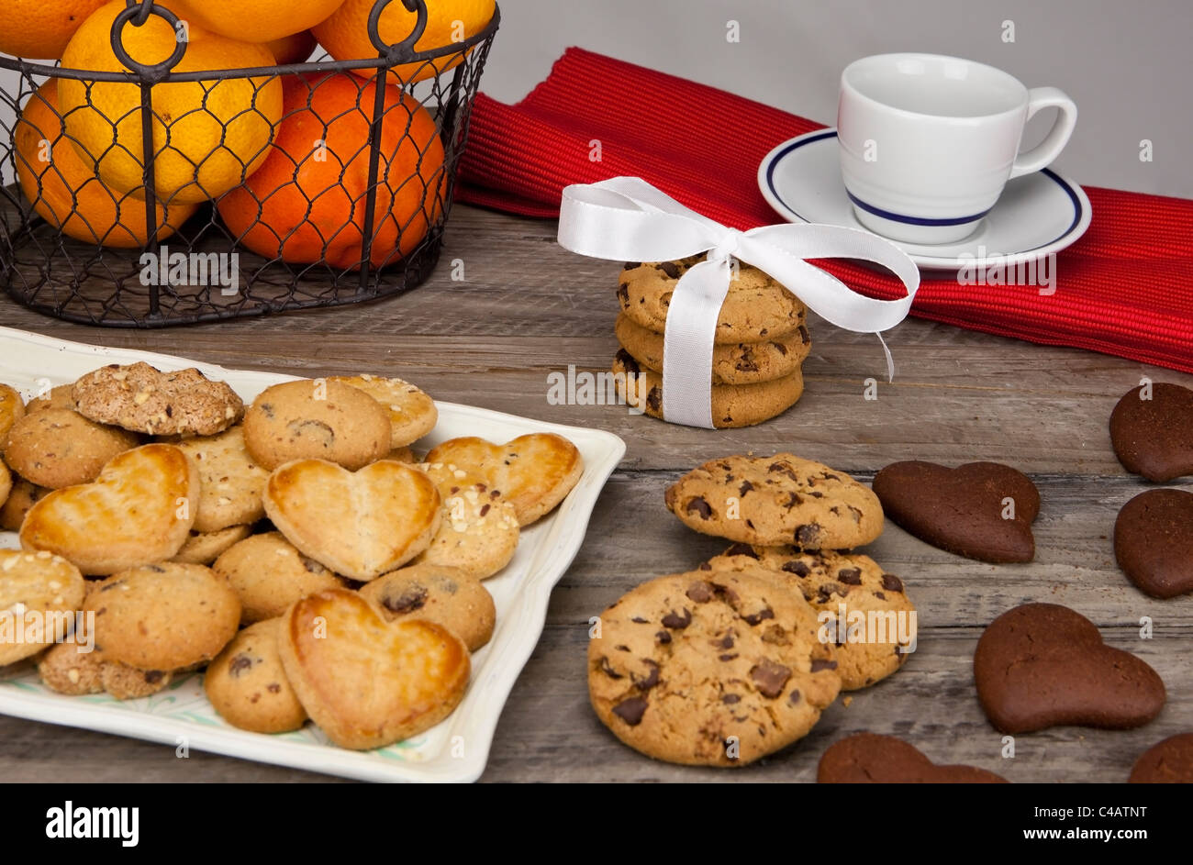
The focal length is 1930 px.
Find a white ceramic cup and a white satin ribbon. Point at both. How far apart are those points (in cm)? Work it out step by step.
White ceramic cup: pixel (937, 142), depth: about 66.7 cm
White satin ribbon: pixel (708, 281), depth: about 61.8 cm
Offset in the image plane: about 9.6 cm
Depth offset = 66.7 - 61.8 = 4.9 cm
Straight-line distance = sqrt(offset in the image plane^2 + depth offset^2) = sqrt(9.6^2 + 4.9^2) = 10.8 cm
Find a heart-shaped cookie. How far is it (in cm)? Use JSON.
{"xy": [369, 669], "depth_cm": 49.7}
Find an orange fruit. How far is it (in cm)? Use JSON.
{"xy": [337, 178], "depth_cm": 66.8}
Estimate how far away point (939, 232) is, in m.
0.694
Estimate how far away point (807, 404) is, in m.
0.661
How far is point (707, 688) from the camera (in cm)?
50.7
